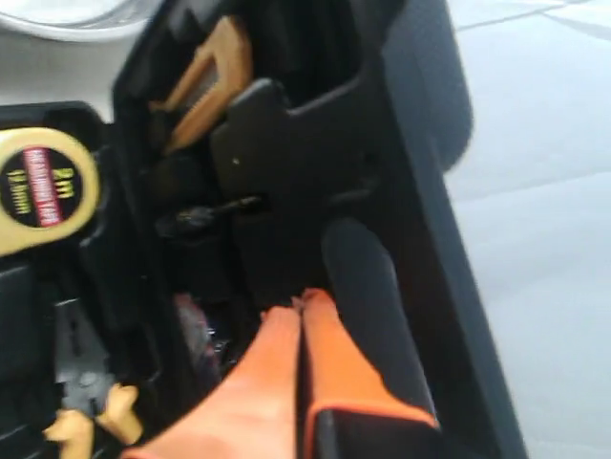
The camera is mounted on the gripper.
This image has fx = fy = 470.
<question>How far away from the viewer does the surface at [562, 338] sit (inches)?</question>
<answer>16.7in</answer>
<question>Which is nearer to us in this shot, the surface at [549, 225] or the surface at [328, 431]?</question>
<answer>the surface at [328, 431]</answer>
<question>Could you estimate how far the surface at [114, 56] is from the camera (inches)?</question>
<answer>12.2in</answer>
